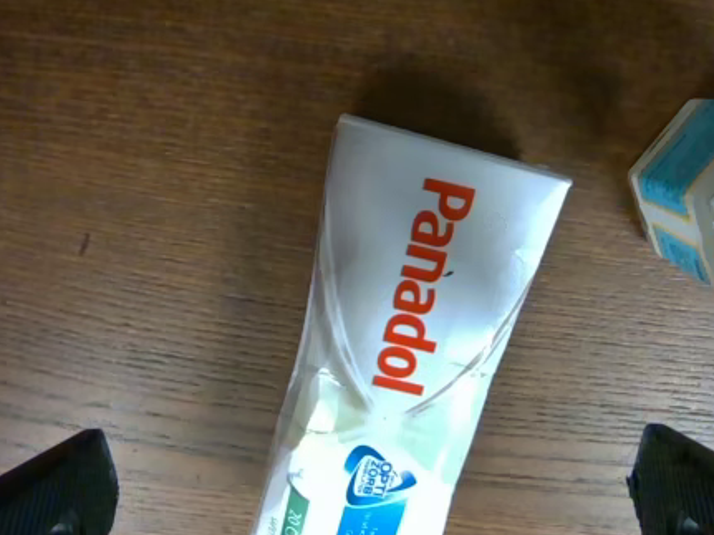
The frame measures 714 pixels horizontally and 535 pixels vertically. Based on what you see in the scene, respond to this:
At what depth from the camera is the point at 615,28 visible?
128mm

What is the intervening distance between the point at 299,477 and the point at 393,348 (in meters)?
0.044

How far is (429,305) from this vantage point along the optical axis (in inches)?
4.44

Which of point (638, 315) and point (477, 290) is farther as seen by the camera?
point (638, 315)

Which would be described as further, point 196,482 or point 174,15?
point 196,482

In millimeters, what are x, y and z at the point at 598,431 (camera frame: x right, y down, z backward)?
(74, 50, -160)

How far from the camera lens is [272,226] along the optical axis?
149 millimetres

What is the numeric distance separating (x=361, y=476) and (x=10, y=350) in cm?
11.5

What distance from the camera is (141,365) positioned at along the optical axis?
6.44 inches

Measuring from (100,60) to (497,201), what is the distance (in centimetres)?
10.6

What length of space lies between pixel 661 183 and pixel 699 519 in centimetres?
7.2

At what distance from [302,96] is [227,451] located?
110mm

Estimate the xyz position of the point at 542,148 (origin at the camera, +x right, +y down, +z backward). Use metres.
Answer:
(0.048, -0.031, -0.138)

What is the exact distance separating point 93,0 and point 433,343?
0.386 feet

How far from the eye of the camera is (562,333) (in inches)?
6.00

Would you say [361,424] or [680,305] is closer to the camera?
[361,424]

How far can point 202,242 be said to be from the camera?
151 mm

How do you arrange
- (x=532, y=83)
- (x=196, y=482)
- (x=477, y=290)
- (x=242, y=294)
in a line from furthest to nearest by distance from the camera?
(x=196, y=482) > (x=242, y=294) > (x=532, y=83) > (x=477, y=290)

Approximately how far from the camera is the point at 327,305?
11.8cm

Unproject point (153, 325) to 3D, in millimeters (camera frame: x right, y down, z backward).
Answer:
(-59, 17, -160)

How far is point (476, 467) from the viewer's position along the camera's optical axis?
6.59 inches

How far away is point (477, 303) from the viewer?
0.113 metres

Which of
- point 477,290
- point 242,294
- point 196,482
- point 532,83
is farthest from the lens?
point 196,482
